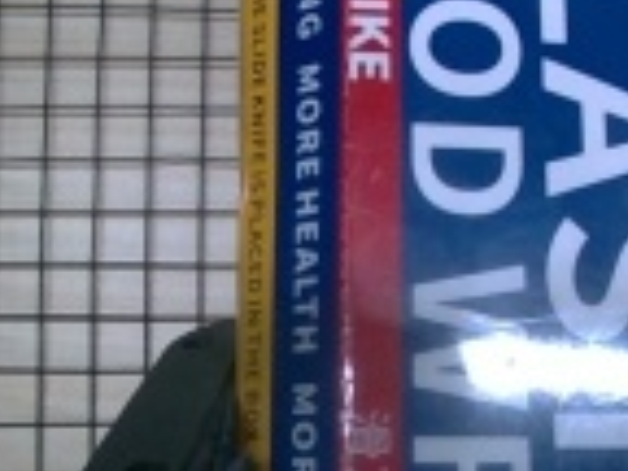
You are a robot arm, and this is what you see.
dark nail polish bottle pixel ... no dark nail polish bottle visible
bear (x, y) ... not in this picture
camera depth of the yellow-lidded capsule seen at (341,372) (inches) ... yellow-lidded capsule not found
